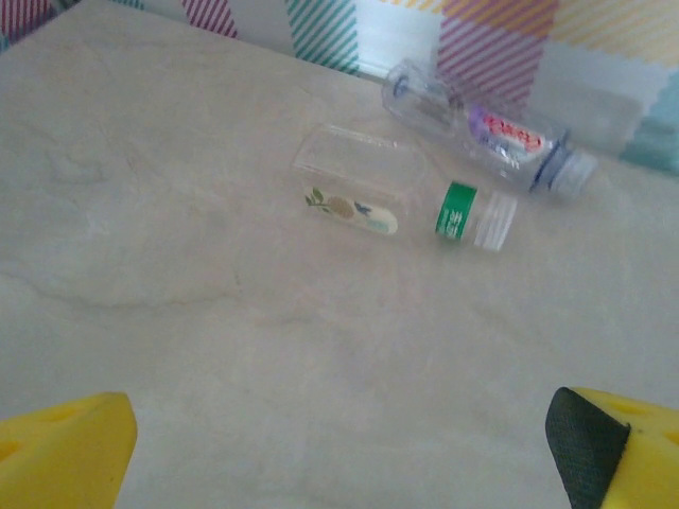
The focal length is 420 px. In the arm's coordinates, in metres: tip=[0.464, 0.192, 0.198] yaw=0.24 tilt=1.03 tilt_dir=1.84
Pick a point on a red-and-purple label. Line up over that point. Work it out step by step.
Red-and-purple label: pixel (483, 132)
Going straight down, the gripper lands at: (359, 481)
Gap right in the image ≈ 0.106 m
Gap up in the image ≈ 0.231 m
Image right, in the arm's axes = (cos(yaw), sin(yaw)) = (cos(0.24), sin(0.24)) = (0.971, 0.238)
Image up, in the arm's axes = (-sin(yaw), cos(yaw)) = (-0.238, 0.971)
Move = gap right × image right + gap up × image up = 0.106 × (0.971, 0.238) + 0.231 × (-0.238, 0.971) = (0.048, 0.250) m
Goal = tip + move = (0.464, 0.192) + (0.048, 0.250) = (0.512, 0.442) m
Length of the move = √(0.048² + 0.250²) = 0.255 m
Lined up before moving (within 0.02 m)? 0.255 ≥ 0.02, so no
